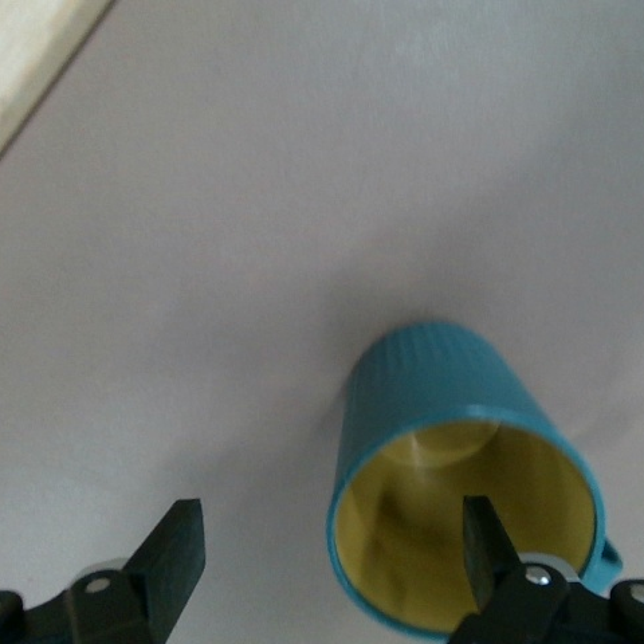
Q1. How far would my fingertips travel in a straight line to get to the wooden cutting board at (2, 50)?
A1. Roughly 19.4 cm.

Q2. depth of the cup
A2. 23.3 cm.

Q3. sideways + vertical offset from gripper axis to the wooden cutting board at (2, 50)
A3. You'd move 11.6 cm left and 15.2 cm up.

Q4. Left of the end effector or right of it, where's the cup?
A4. Right, I think.

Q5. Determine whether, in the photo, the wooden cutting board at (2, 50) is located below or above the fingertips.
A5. The wooden cutting board at (2, 50) appears above the fingertips in the photo.

